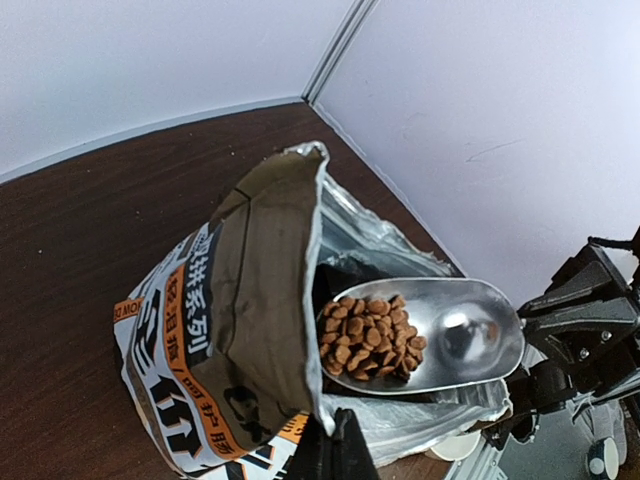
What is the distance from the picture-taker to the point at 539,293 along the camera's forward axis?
615mm

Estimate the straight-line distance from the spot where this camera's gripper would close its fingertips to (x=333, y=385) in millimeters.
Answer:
50

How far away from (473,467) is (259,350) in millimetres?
513

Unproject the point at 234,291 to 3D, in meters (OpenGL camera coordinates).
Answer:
(-0.033, -0.014, -0.113)

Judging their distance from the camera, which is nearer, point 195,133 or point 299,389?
point 299,389

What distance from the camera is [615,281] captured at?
6.62 inches

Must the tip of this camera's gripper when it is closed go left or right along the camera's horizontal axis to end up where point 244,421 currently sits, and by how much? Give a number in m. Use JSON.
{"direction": "left", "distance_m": 0.031}

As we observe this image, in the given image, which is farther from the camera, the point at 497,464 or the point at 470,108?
the point at 470,108

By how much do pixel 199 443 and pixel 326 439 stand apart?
84mm

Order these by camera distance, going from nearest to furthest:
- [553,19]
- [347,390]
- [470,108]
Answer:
[347,390]
[553,19]
[470,108]

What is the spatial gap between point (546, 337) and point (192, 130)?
1.874 ft

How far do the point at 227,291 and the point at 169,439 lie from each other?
96 mm

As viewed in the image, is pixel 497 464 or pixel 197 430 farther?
pixel 497 464

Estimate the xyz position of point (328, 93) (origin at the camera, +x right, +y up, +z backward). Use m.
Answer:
(-0.001, 0.377, -0.750)

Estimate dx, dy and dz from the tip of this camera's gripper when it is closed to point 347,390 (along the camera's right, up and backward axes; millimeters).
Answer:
(7, -10, -50)

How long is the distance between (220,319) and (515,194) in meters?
0.624

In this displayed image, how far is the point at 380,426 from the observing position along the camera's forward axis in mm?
123

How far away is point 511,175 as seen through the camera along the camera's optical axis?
0.566 meters

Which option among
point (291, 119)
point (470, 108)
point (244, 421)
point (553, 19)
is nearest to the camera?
point (244, 421)

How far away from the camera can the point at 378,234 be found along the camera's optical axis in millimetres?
164

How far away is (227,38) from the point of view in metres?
0.467

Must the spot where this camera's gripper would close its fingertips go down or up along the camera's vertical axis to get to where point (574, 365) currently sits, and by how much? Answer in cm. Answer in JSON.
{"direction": "down", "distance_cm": 2.4}

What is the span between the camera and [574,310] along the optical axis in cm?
15.8

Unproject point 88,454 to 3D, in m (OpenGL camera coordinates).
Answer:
(-0.240, -0.204, -0.234)

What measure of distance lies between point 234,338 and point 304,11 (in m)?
0.634

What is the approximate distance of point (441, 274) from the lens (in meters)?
0.202

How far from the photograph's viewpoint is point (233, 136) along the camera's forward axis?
1.835 ft
